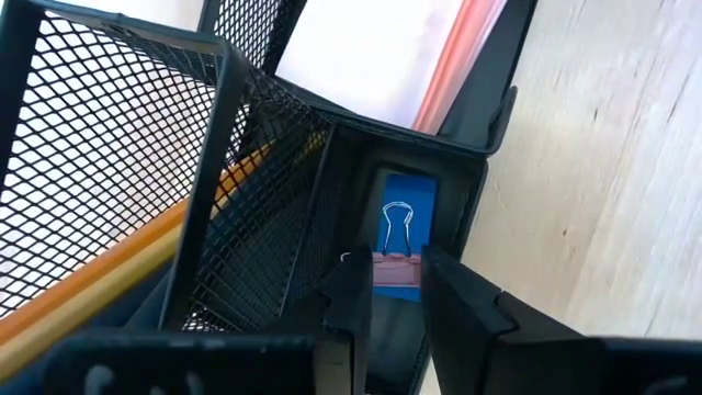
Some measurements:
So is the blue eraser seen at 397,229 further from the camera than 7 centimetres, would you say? yes
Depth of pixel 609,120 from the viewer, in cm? 14 centimetres
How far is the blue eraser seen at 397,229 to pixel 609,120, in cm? 9 centimetres
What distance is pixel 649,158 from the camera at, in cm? 14 centimetres
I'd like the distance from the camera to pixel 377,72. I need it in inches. 6 inches
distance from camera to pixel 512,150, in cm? 15 centimetres
